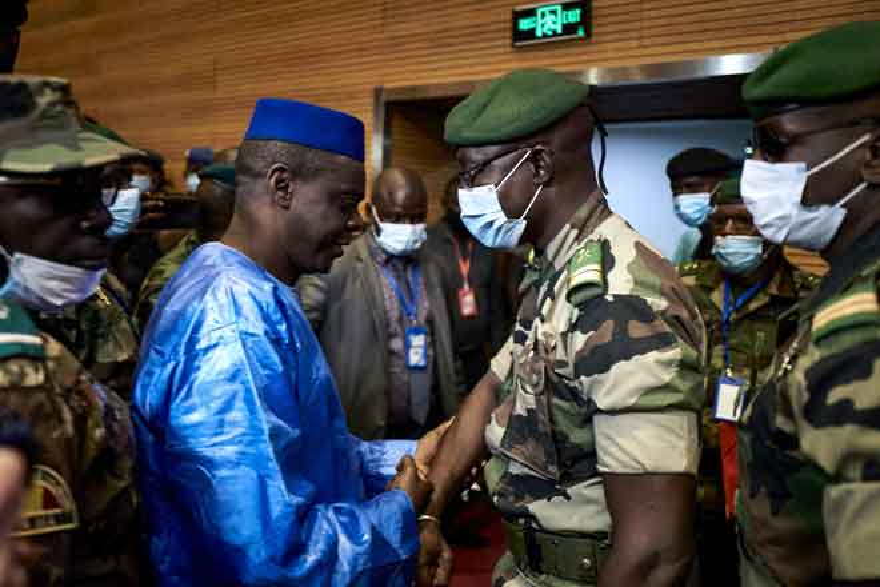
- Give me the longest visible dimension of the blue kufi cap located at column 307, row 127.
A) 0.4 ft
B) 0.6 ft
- B
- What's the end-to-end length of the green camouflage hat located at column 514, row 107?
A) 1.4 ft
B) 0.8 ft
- B
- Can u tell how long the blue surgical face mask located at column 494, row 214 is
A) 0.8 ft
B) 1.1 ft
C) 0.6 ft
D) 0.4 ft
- C
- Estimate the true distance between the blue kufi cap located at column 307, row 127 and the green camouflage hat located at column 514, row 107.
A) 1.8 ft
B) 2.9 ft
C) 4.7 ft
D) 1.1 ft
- D
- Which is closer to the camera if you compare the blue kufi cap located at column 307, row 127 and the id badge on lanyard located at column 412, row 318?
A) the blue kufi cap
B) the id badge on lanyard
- A
